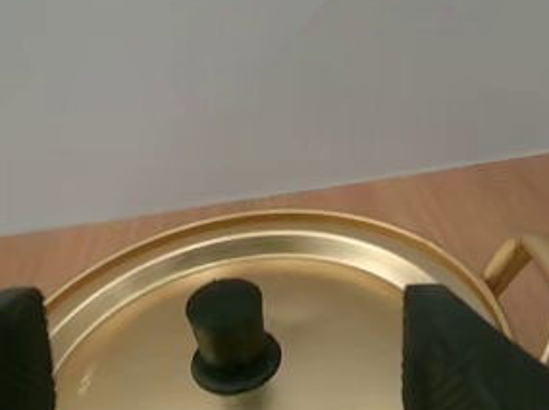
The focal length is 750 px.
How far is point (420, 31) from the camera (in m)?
0.42
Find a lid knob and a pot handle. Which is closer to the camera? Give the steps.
Lid knob: pixel (235, 360), depth ~ 21.6 cm
Pot handle: pixel (526, 249), depth ~ 23.9 cm
Depths: 21.6 < 23.9
Closer to the camera: lid knob
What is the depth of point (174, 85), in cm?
41.9
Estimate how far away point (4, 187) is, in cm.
43.8
